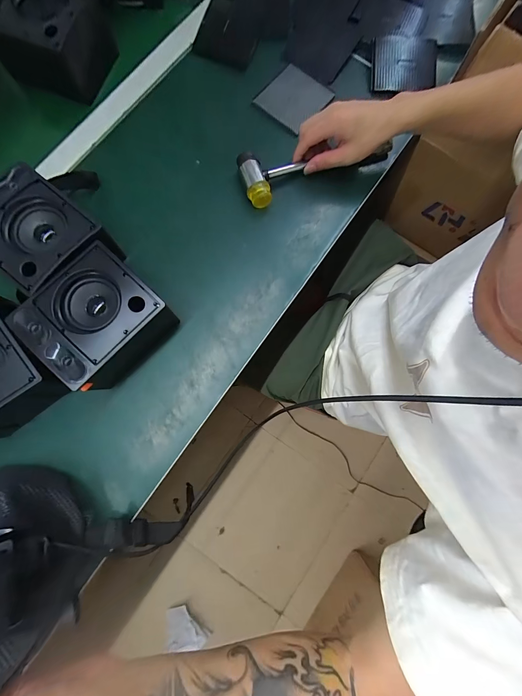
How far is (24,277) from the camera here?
0.317 meters

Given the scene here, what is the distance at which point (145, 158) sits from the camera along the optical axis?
0.443 metres

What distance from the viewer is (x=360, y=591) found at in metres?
0.894

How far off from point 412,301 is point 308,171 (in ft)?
0.867

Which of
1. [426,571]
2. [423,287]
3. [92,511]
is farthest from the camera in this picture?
[423,287]

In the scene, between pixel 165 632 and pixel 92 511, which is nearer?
pixel 92 511

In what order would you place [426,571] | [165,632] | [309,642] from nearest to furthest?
[426,571] < [309,642] < [165,632]

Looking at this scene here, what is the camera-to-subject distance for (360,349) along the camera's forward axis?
472 mm

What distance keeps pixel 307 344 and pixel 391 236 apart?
11.95 inches

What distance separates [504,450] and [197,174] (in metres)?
0.521

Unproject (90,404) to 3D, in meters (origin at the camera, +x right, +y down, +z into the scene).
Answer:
(-0.232, 0.077, 0.375)

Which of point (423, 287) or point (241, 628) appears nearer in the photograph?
point (423, 287)

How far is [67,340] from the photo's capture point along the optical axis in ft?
1.019

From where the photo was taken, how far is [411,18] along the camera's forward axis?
1.683ft

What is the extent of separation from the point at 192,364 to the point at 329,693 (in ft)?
1.193

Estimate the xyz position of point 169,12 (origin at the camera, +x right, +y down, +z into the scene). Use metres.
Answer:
(-0.178, -0.651, 0.533)

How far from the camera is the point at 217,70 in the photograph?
46.7cm

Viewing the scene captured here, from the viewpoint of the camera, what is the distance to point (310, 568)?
1031mm

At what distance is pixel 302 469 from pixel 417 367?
0.909m

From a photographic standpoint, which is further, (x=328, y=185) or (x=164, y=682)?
(x=328, y=185)

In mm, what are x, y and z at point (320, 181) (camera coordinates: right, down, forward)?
(100, -279, 460)

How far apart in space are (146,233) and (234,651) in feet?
1.761

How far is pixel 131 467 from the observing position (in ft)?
1.207
